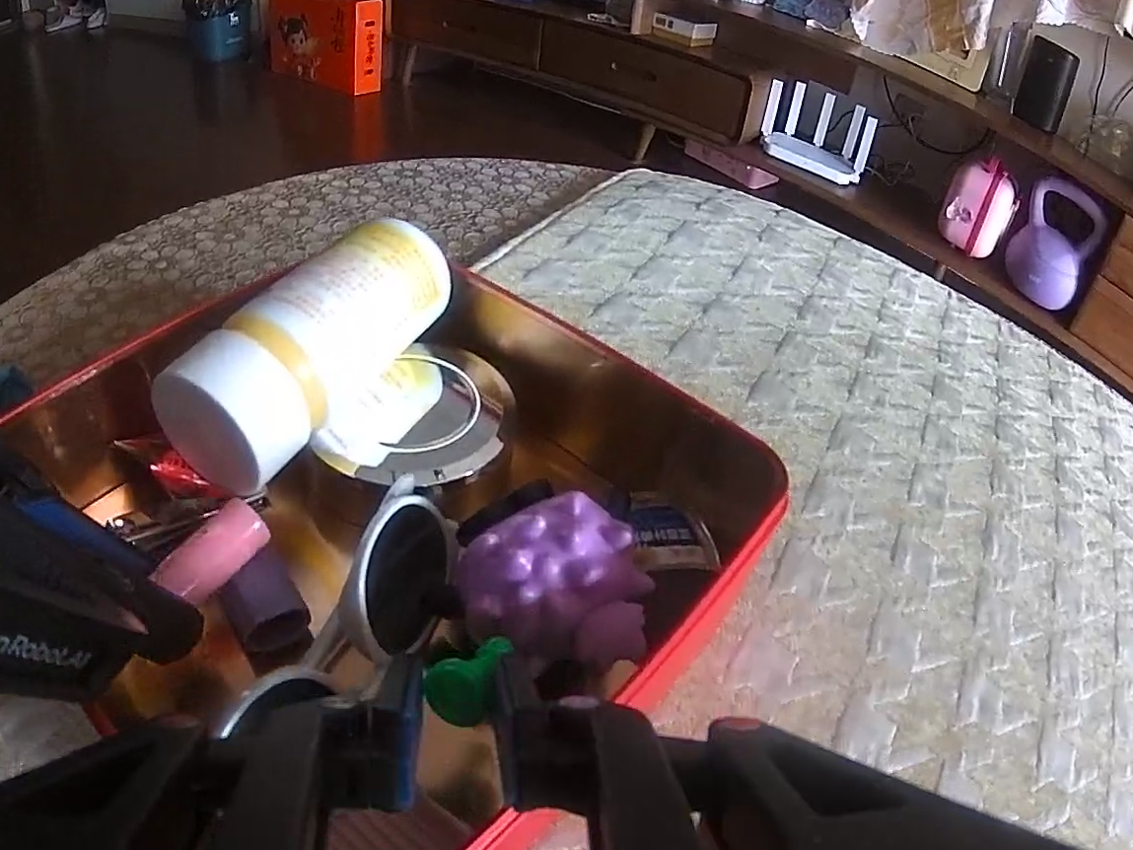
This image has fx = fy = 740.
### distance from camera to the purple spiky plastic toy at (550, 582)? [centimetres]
18.2 cm

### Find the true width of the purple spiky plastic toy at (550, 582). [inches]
2.1 in

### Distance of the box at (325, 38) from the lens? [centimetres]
190.2 cm

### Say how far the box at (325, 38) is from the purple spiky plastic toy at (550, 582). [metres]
2.278 m

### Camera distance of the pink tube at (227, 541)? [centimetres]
20.1 cm

